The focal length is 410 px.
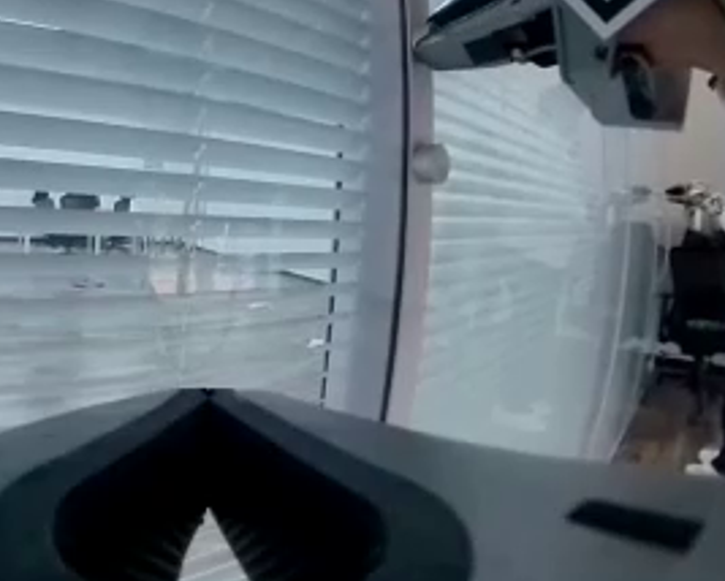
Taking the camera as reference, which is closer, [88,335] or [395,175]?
[88,335]

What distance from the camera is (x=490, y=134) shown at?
0.479 meters

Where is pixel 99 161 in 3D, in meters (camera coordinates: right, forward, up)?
(-0.131, 0.171, 0.063)

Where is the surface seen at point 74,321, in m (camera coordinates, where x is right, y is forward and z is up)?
(-0.145, 0.181, -0.024)

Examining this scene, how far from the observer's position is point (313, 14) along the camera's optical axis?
0.839ft

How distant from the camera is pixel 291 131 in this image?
260 mm

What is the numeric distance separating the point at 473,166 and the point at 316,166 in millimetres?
237

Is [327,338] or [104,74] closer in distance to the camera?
[104,74]

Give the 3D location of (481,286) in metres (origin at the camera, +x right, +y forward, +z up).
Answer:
(0.138, 0.509, 0.002)

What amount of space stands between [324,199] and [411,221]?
7.9 cm

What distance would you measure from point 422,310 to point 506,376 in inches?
12.78

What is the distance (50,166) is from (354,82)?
0.757 ft

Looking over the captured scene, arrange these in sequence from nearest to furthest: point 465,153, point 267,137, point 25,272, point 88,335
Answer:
point 25,272 < point 88,335 < point 267,137 < point 465,153

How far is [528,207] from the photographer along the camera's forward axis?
1.950 ft

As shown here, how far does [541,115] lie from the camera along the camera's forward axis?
61.0 centimetres

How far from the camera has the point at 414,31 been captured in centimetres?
30.1

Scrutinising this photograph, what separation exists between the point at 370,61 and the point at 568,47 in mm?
154

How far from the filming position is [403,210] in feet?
1.088

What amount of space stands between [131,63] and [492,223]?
438 mm

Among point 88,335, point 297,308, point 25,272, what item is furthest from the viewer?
point 297,308

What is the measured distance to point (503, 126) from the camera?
0.507m

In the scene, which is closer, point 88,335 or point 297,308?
point 88,335

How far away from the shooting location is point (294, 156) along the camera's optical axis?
0.873 feet
